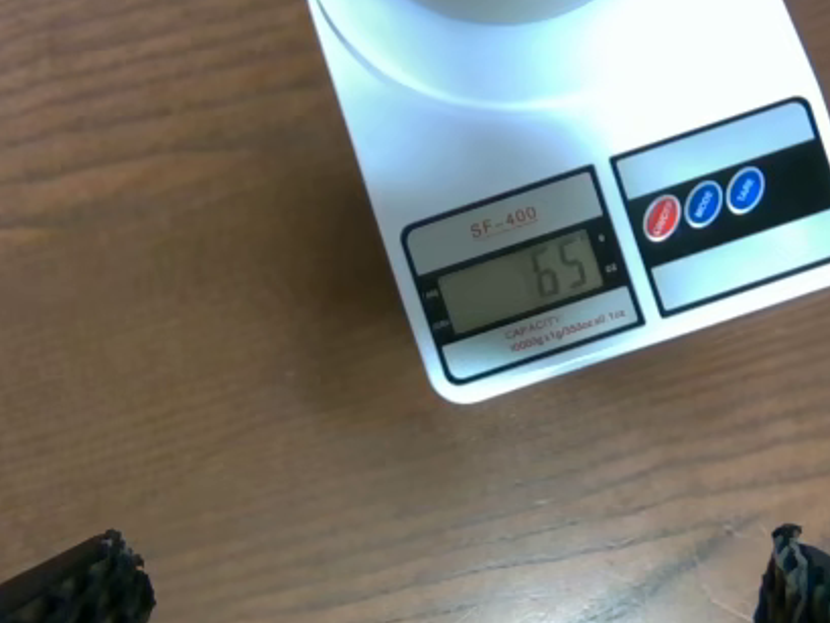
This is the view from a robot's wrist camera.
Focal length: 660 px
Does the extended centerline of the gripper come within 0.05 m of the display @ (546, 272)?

yes

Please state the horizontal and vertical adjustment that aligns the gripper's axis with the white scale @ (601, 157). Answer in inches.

1.9 to the right, then 1.4 up

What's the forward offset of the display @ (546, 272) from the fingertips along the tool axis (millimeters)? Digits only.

136

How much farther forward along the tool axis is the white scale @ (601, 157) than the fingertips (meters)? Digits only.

0.152

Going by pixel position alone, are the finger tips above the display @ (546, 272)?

no

